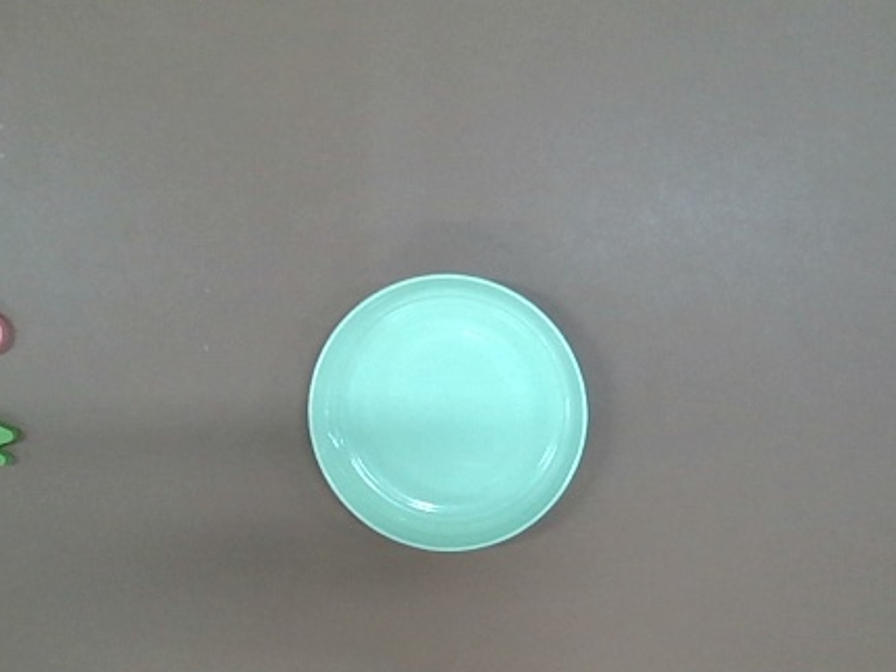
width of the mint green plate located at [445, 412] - 7.9 inches
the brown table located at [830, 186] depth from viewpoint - 22.0 inches
